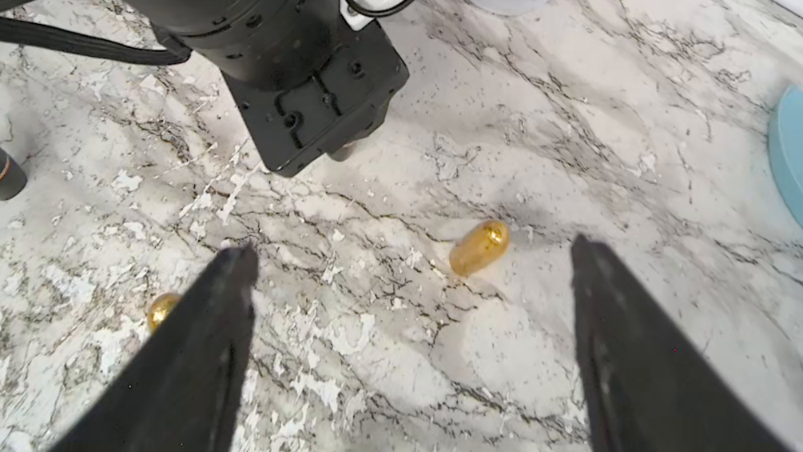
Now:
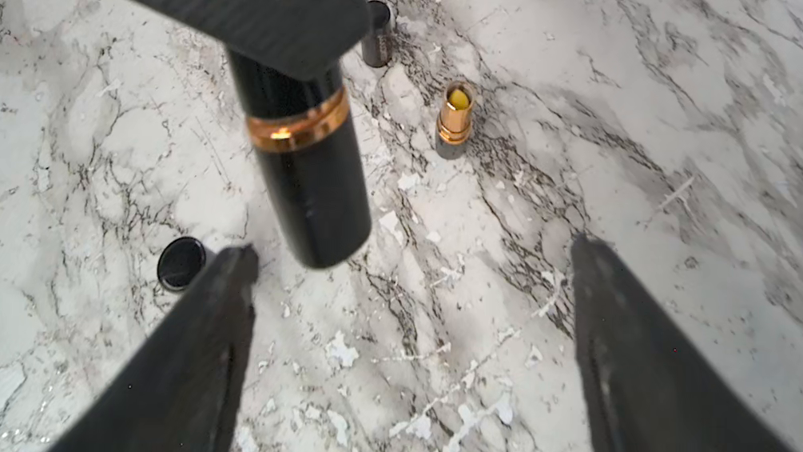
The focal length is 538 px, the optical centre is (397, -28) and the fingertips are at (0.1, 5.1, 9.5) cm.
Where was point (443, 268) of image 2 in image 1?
[201, 97]
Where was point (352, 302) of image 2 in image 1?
[129, 147]
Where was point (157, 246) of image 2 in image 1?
out of view
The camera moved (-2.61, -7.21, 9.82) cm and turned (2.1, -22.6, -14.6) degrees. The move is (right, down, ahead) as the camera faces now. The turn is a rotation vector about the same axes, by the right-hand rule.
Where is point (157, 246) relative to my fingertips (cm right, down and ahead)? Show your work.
In image 1: out of view, so can't triangulate
Depth ≈ 29.2 cm
Right of the camera ≈ -13.1 cm
Down from the camera ≈ 13.9 cm
From the fingertips = (right, down, depth) - fingertips = (-13.1, 13.9, 29.2) - (0.1, 5.1, 9.5) = (-13.2, 8.8, 19.7) cm
Between the fingers? no
